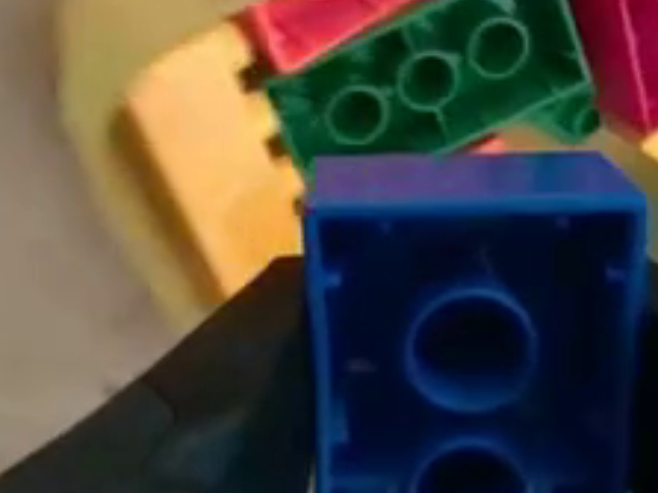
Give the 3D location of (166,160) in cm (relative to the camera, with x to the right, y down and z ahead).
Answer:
(-3.0, -1.6, 17.7)

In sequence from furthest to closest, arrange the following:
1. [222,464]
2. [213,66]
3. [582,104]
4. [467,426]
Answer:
[582,104] > [213,66] > [467,426] > [222,464]

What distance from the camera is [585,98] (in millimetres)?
212

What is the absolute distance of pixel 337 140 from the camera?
0.196 metres

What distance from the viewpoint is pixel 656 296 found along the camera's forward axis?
0.304 ft

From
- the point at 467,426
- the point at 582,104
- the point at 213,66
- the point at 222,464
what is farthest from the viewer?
the point at 582,104

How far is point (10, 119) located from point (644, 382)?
141mm

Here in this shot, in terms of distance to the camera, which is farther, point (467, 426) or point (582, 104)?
point (582, 104)

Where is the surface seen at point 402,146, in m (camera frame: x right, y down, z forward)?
(0.016, -0.022, 0.202)

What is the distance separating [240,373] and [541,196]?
32 mm

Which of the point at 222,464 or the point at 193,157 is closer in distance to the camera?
the point at 222,464

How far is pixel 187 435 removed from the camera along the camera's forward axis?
2.69 inches

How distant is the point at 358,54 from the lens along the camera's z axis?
192mm

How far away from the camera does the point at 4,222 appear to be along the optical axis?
201 mm

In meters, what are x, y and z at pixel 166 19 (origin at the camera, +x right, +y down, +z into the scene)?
(-0.022, -0.031, 0.128)

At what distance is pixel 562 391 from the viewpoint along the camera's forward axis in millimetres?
94

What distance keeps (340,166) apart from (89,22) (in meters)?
0.077

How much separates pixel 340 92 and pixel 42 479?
138 mm

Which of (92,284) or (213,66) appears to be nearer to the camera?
(213,66)

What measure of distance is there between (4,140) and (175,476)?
0.145 meters

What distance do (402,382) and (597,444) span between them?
2.0 cm

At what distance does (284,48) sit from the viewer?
18.2 cm

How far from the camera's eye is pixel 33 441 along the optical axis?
23.2cm
